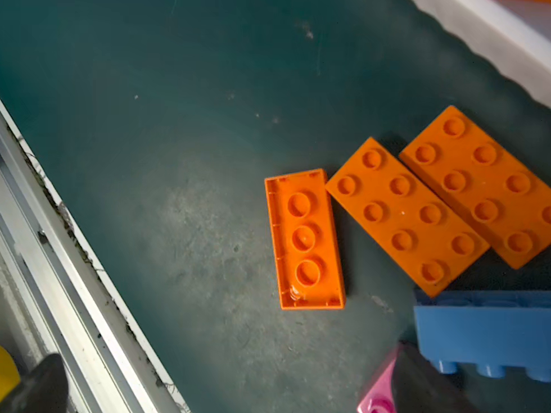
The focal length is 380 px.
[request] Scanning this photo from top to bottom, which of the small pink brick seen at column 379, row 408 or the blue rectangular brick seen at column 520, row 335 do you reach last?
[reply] the small pink brick
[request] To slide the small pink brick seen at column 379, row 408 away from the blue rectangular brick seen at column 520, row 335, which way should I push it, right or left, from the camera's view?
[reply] left
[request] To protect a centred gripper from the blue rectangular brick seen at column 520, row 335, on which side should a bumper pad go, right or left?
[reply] right
